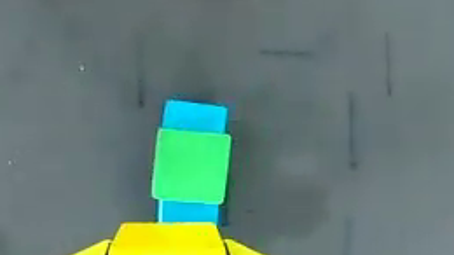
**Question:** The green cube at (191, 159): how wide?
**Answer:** About 3.0 cm across.

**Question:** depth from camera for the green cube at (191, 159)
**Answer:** Its depth is about 14.8 cm.

